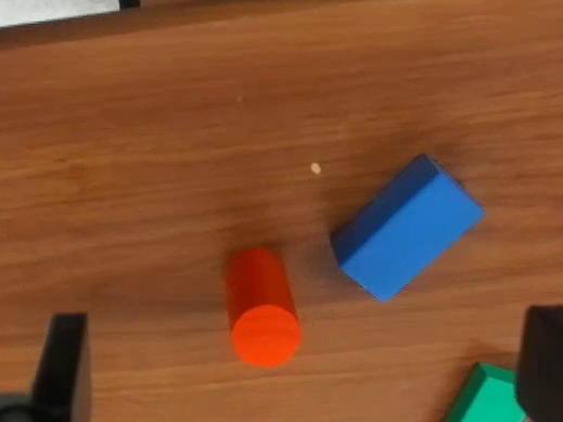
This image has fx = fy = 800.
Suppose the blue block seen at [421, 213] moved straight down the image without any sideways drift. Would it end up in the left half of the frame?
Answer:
No
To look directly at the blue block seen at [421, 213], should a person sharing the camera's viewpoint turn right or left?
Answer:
Right
